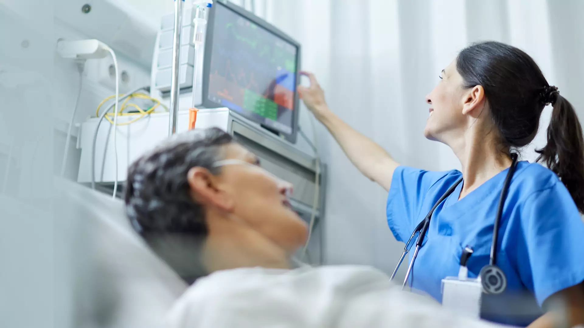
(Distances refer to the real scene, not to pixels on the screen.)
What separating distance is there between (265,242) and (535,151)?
36.9 inches

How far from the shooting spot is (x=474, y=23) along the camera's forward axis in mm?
1650

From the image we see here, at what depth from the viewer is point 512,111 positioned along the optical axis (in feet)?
3.92

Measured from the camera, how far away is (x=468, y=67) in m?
1.23

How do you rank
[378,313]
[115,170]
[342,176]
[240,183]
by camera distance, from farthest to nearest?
1. [342,176]
2. [115,170]
3. [240,183]
4. [378,313]

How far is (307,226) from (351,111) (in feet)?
3.19

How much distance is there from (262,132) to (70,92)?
0.61 m

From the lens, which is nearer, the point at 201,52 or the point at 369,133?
the point at 201,52

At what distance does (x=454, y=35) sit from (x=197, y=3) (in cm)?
79

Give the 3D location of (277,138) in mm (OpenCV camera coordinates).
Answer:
(-33, -59, 1294)

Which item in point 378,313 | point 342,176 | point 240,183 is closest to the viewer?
point 378,313

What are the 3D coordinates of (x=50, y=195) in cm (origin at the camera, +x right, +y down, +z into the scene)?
(-24, 3, 56)

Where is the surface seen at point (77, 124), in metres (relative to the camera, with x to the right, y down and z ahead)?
(-0.29, -0.05, 0.74)

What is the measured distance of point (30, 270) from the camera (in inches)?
21.3

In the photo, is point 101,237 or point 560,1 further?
point 560,1

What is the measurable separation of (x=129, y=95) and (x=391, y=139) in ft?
2.52

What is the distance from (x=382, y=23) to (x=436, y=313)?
51.8 inches

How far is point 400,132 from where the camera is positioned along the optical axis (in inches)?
65.1

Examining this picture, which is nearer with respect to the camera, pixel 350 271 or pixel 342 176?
pixel 350 271

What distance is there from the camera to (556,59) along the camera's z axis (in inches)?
61.7

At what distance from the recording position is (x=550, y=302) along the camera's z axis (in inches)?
33.0

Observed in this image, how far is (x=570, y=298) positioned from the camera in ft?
3.06

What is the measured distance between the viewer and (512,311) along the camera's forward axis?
76cm
